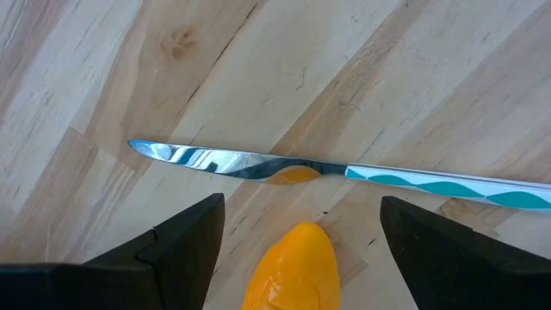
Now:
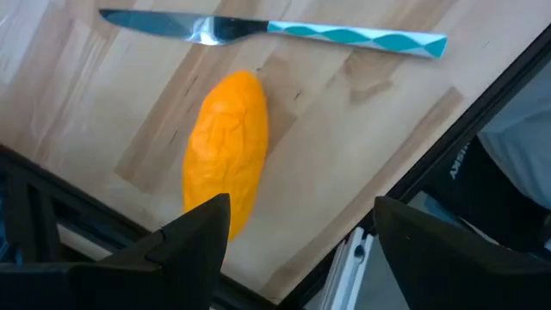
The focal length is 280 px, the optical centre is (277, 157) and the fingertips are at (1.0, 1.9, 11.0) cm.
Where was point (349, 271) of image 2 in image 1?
out of view
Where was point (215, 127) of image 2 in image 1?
out of view
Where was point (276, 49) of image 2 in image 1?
[351, 191]
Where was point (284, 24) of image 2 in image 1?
[368, 171]
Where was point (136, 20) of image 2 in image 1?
[173, 152]
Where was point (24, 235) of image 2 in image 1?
out of view
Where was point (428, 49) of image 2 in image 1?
out of view
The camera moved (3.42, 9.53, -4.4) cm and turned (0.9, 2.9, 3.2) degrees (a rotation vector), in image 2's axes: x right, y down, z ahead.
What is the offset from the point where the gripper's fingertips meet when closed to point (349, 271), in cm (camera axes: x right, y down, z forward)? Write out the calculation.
Same point in image 1: out of view, so can't triangulate
Depth ≈ 22.1 cm
Right of the camera = (x - centre x) × depth / focal length = (349 - 277) × 22.1 / 280 = 5.7 cm
Down from the camera = (y - centre y) × depth / focal length = (271 - 157) × 22.1 / 280 = 9.0 cm
From the fingertips = (right, down, depth) - fingertips = (5.7, 9.0, 22.1) - (1.0, 1.9, 11.0) = (4.7, 7.1, 11.1) cm
If I closed now, would that point be between the fingertips? no
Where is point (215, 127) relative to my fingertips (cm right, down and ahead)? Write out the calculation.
Same point in image 1: out of view, so can't triangulate
Depth ≈ 16.3 cm
Right of the camera = (x - centre x) × depth / focal length = (215 - 277) × 16.3 / 280 = -3.6 cm
Down from the camera = (y - centre y) × depth / focal length = (127 - 157) × 16.3 / 280 = -1.7 cm
From the fingertips = (right, down, depth) - fingertips = (-3.6, -1.7, 16.3) - (1.0, 1.9, 11.0) = (-4.6, -3.6, 5.3) cm
If I closed now, would that point be between the fingertips? no
